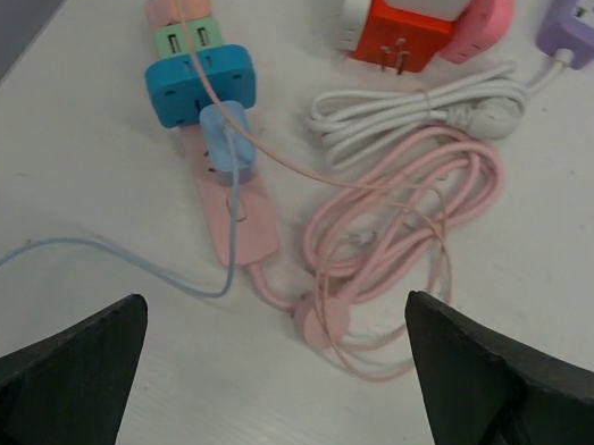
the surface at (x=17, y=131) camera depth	32 centimeters
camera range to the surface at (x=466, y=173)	35 centimeters
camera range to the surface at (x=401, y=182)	34 centimeters
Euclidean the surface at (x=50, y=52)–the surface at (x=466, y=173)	33 centimeters
